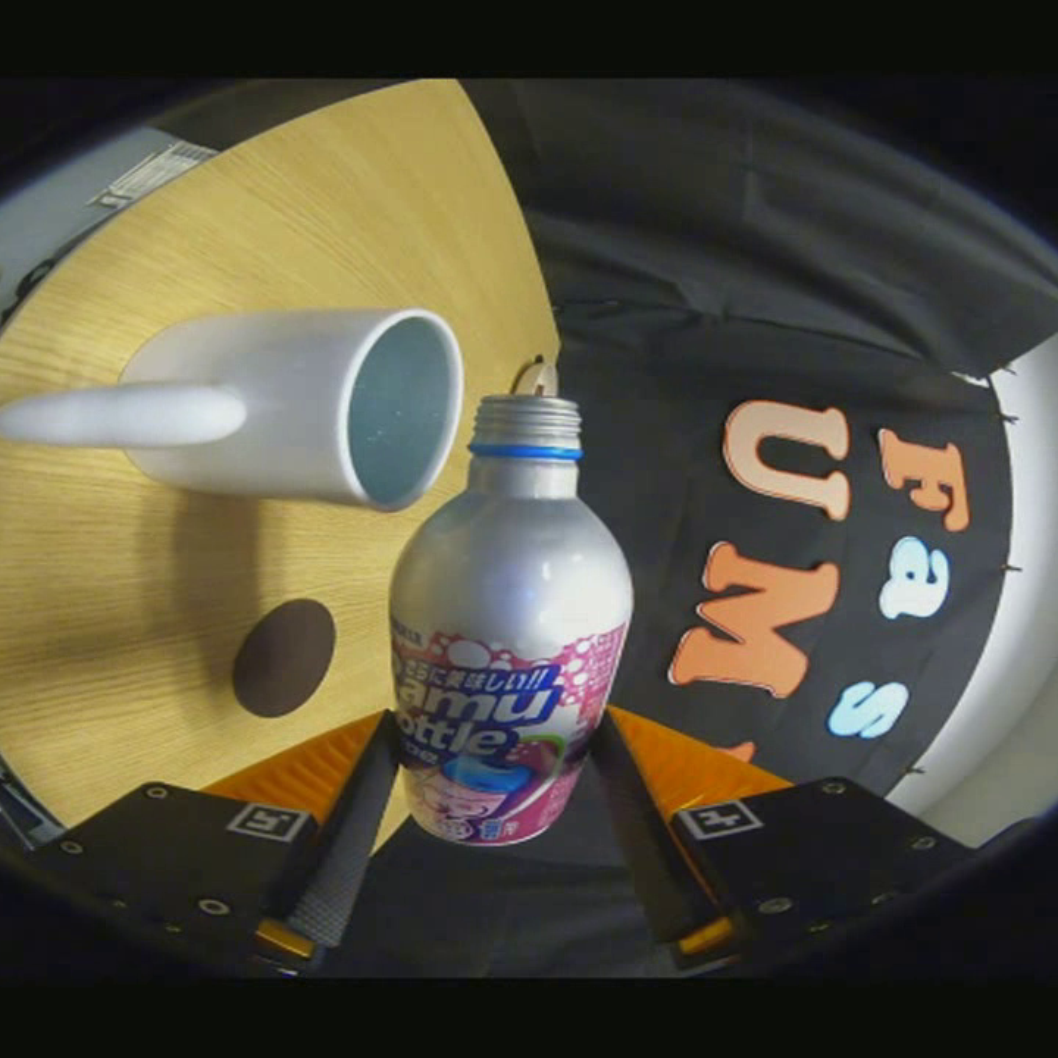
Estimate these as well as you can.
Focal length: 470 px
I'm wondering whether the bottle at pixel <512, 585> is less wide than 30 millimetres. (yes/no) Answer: No.
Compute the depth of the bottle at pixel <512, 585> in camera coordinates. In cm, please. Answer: 10.3 centimetres.
